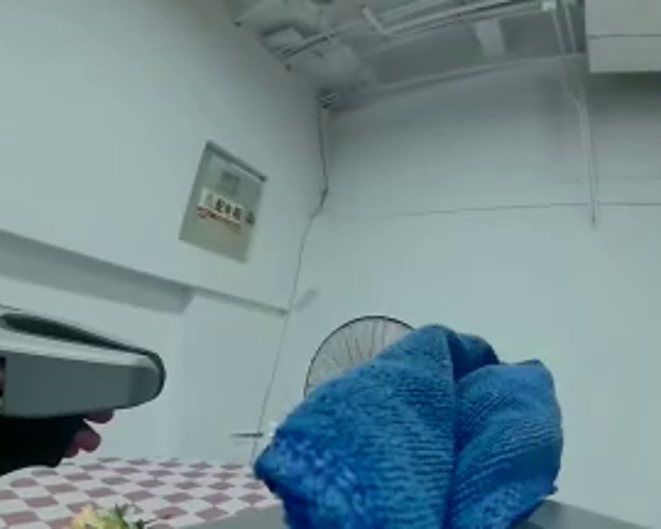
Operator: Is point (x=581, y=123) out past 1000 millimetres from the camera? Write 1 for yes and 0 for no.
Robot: 1
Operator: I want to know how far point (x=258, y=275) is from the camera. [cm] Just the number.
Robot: 225
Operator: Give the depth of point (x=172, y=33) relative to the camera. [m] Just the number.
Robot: 1.76
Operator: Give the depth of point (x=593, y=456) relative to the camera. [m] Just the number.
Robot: 1.24
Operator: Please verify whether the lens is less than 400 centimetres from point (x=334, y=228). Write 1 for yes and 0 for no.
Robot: 1
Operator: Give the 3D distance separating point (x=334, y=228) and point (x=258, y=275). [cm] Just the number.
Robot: 58
